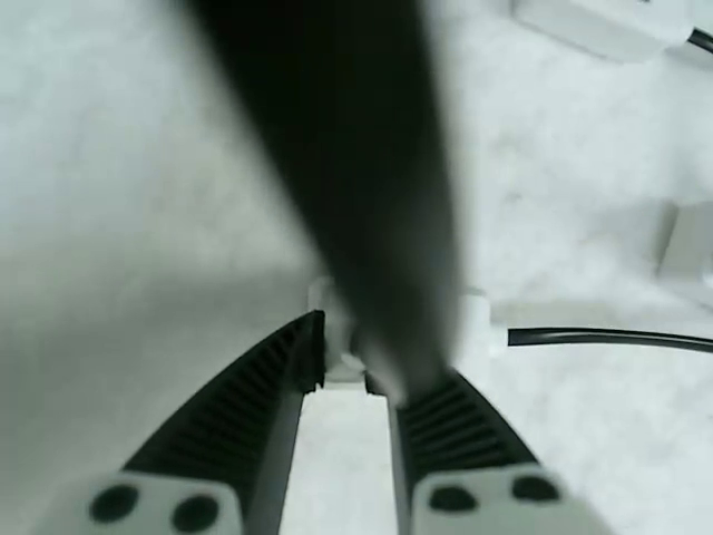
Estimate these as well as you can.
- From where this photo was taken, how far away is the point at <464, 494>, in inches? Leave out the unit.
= 3
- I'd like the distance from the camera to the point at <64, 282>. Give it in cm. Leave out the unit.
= 13
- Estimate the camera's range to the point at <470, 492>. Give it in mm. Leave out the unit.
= 77
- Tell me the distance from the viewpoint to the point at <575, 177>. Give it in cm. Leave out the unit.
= 16
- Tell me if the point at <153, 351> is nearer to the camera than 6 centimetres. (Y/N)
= N
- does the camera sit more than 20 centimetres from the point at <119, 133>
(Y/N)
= N
